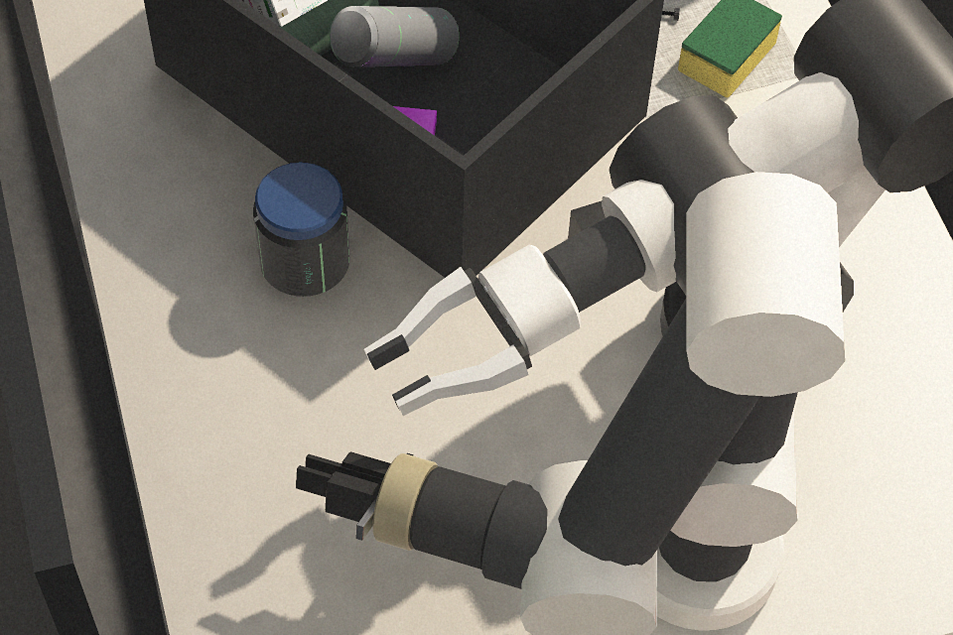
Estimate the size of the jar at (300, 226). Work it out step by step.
True size ≈ 11.7 cm
Edges: (297, 162), (305, 296)
Apparent size = √((305 - 297)² + (296 - 162)²) = 134 px
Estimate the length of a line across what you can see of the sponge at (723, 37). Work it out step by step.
True size ≈ 6.5 cm
Edges: (703, 19), (755, 65)
Apparent size = √((755 - 703)² + (65 - 19)²) = 69 px
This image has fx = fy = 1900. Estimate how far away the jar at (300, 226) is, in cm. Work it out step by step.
Distance = focal length × true size / apparent size = 1900 × 11.7 / 134 = 165.9 cm
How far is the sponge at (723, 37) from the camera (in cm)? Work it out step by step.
Distance = focal length × true size / apparent size = 1900 × 6.5 / 69 = 179.0 cm
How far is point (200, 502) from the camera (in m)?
1.53
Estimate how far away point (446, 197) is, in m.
1.55
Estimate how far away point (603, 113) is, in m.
1.67
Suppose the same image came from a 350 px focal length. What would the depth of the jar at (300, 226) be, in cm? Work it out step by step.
Distance = focal length × true size / apparent size = 350 × 11.7 / 134 = 30.6 cm
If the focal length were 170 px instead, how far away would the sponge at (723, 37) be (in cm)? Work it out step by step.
Distance = focal length × true size / apparent size = 170 × 6.5 / 69 = 16.0 cm
